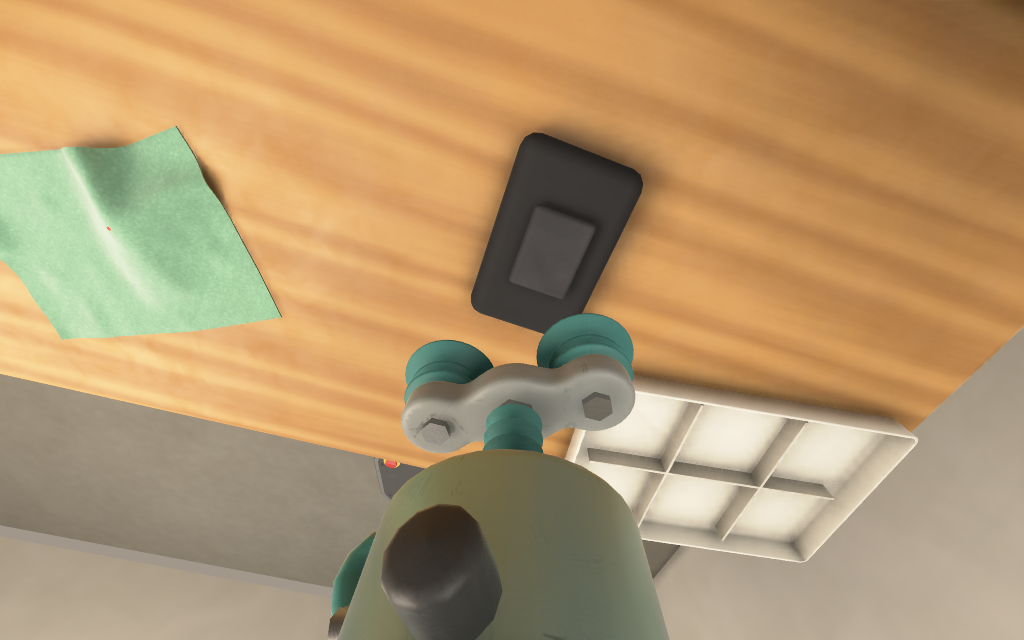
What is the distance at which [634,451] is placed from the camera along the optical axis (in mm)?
396

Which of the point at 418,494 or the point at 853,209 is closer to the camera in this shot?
the point at 418,494

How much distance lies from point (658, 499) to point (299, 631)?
2211mm

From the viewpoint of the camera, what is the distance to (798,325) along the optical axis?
0.324 meters

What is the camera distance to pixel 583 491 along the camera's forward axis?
2.43 inches

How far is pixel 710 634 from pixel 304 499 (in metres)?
1.643

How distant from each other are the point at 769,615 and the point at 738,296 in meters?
1.396

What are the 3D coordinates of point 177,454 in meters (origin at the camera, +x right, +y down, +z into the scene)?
(-1.313, 0.528, 1.482)

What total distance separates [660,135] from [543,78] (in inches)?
3.48

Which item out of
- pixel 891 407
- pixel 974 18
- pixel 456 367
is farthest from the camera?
pixel 891 407

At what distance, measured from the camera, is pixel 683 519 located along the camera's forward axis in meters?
0.444

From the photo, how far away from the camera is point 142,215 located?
0.913 ft

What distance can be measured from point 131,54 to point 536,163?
27.8 centimetres

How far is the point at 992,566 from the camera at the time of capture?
0.744m

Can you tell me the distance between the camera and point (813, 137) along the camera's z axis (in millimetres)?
257

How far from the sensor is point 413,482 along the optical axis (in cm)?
6.7

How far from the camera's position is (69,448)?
1.490m

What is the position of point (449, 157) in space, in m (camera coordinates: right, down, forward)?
(-0.045, -0.117, 0.272)

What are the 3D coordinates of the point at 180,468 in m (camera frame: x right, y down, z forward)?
(-1.334, 0.598, 1.520)

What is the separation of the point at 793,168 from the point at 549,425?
0.280 m

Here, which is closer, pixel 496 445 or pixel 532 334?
pixel 496 445

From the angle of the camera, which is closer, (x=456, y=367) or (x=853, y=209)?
(x=456, y=367)

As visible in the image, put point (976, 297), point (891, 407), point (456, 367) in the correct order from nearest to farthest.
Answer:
1. point (456, 367)
2. point (976, 297)
3. point (891, 407)
